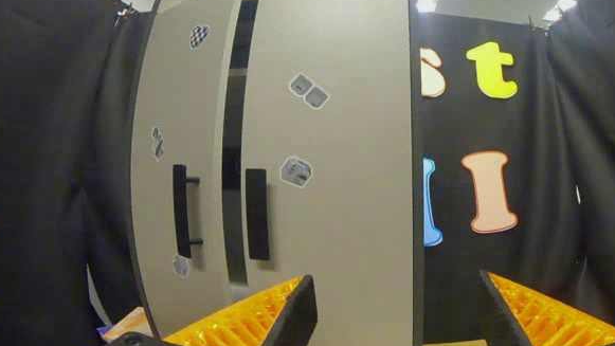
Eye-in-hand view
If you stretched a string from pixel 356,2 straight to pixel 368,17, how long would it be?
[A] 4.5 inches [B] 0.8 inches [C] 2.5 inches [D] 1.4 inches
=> D
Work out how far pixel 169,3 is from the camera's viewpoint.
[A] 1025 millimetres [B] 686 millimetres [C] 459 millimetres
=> B
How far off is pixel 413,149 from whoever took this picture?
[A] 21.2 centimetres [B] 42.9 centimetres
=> B
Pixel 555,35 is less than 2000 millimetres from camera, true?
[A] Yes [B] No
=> A
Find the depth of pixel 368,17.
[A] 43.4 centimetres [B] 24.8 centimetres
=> A
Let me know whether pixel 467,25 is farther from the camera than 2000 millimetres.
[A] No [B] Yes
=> A
